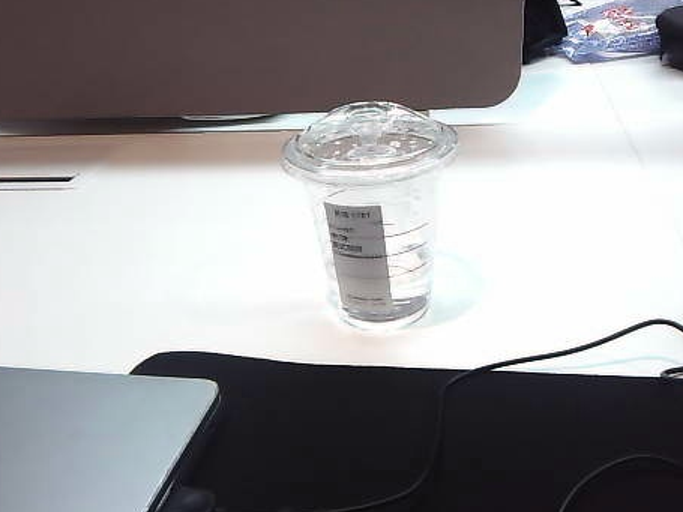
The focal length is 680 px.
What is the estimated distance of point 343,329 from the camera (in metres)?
0.403

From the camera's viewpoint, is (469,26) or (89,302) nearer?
(89,302)

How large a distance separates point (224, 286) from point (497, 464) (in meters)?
0.238

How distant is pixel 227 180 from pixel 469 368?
344 mm

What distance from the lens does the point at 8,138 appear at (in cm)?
79.6

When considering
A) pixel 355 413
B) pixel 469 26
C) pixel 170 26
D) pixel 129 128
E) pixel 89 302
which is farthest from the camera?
pixel 129 128

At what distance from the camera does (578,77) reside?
2.750 feet

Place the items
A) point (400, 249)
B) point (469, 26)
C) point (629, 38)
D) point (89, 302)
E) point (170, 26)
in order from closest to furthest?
1. point (400, 249)
2. point (89, 302)
3. point (469, 26)
4. point (170, 26)
5. point (629, 38)

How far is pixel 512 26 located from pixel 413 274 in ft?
1.177

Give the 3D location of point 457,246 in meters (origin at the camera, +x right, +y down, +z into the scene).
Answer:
(0.082, -0.006, 0.482)

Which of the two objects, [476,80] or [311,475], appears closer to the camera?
[311,475]

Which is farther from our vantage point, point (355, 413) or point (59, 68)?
point (59, 68)

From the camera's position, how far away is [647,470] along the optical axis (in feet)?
0.911

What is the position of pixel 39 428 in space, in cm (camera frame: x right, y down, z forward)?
(-13.6, 7.8, 31.3)

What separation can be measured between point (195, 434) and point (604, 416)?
0.185m

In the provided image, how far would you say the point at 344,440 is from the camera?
31.0cm

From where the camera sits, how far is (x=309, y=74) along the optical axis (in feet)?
2.268

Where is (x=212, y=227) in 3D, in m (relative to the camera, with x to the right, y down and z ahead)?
(-0.102, -0.022, 0.544)

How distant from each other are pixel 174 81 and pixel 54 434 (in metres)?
0.488

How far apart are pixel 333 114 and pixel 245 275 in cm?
14.0

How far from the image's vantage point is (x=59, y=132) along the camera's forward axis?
0.799m

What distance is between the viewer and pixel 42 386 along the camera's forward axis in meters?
0.341

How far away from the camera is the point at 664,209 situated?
1.654 ft
